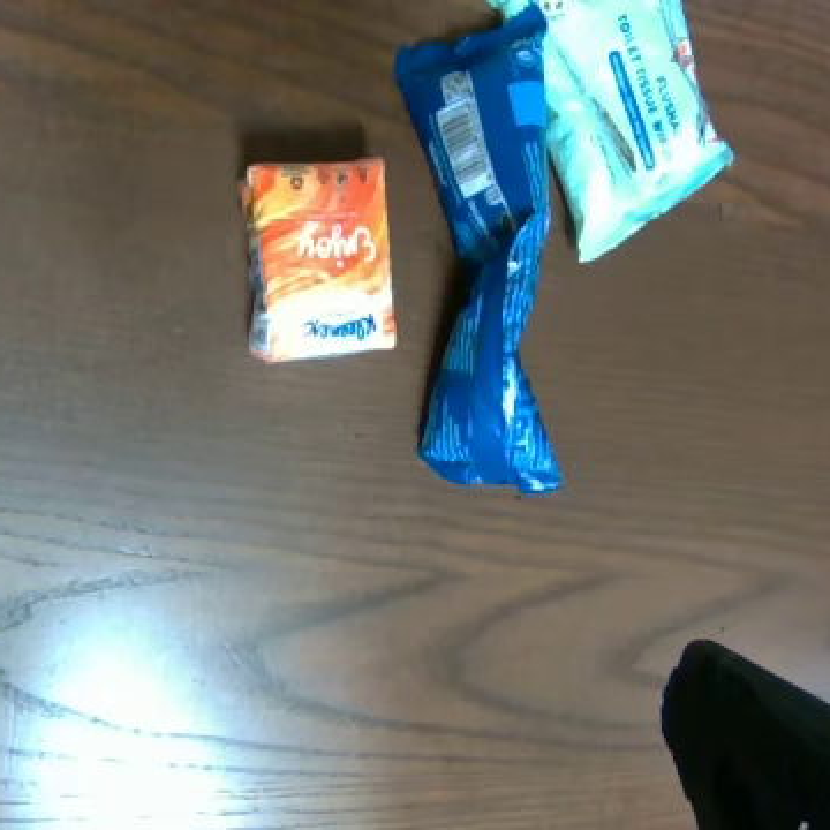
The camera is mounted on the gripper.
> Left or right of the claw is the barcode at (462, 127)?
I'm going with right.
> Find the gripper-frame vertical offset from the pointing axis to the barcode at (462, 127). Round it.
Move 5cm up.
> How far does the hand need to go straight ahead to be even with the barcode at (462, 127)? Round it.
Approx. 24cm.
